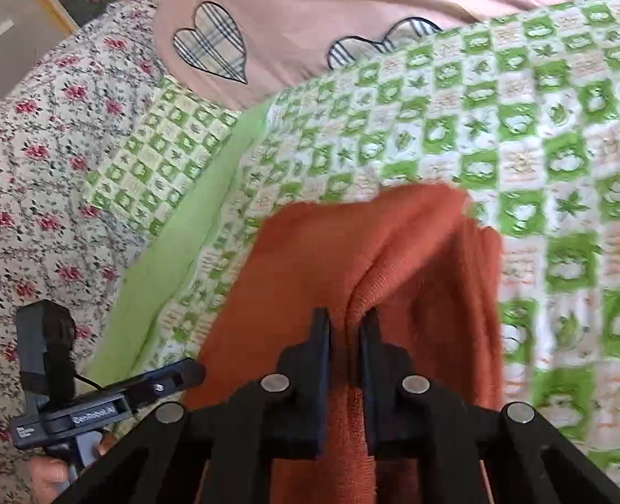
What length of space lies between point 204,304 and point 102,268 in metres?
0.369

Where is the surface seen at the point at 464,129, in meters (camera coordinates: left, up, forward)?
(-0.141, 0.112, 0.281)

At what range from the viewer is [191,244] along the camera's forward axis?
52.9cm

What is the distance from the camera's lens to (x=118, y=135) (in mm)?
639

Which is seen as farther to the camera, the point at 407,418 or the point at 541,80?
the point at 541,80

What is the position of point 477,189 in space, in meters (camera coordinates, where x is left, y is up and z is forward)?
(-0.135, 0.050, 0.254)

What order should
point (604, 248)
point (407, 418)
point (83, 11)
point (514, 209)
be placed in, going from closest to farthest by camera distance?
1. point (407, 418)
2. point (604, 248)
3. point (514, 209)
4. point (83, 11)

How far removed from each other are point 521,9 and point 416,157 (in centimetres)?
25.9

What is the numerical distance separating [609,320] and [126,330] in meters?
0.589

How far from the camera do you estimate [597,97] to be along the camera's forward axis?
0.629ft

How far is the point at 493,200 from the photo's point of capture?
240 mm

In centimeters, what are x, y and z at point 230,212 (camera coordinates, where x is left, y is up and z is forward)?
(11.6, 5.7, 49.4)

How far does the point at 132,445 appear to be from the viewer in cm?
6.0

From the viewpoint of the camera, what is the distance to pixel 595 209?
0.173 meters

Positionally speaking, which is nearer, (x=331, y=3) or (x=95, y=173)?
(x=331, y=3)

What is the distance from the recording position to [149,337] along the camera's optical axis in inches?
17.34

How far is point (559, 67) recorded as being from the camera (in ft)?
0.750

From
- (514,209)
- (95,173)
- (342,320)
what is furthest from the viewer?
(95,173)

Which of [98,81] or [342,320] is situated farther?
[98,81]

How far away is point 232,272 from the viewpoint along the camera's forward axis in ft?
1.341

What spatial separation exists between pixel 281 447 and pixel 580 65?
35.9 centimetres

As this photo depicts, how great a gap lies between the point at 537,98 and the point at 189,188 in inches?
24.59

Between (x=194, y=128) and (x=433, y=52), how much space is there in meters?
0.508
